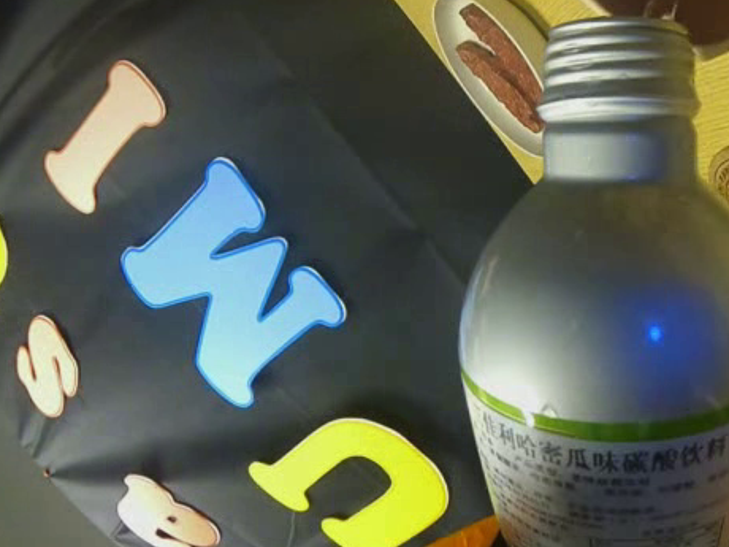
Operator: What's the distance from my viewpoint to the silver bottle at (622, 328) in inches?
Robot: 2.6 inches
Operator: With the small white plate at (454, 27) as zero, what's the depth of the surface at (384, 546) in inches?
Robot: 15.0 inches
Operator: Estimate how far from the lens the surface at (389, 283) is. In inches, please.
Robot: 30.9 inches
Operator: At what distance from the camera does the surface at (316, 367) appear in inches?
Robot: 32.6 inches
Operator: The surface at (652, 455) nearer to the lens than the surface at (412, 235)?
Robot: Yes
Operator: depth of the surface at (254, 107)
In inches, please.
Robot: 31.5 inches
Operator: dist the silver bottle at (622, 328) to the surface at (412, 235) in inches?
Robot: 27.8 inches
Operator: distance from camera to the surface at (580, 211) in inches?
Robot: 3.0 inches
